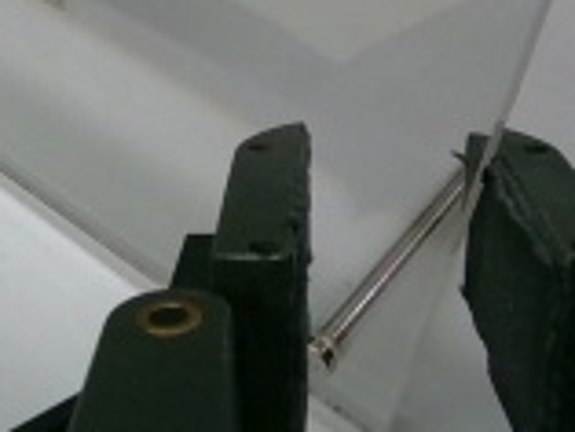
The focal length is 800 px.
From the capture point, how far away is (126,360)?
6.6 centimetres

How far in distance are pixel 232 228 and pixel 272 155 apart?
0.018 m

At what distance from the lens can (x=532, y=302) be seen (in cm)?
7.9

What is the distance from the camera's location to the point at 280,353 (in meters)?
0.078

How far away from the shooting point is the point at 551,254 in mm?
77

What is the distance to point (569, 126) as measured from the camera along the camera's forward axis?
17.2cm

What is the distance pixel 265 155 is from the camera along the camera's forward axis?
0.315ft

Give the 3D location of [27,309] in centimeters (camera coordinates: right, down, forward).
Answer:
(-5.3, 1.9, 16.9)

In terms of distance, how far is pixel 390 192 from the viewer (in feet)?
0.579

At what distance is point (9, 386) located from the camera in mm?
161

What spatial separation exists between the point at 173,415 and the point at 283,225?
0.026m

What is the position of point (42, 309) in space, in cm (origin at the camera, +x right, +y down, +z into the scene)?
(-5.0, 1.9, 16.9)

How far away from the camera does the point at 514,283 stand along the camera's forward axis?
0.085m

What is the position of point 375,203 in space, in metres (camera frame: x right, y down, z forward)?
(0.020, -0.003, 0.177)
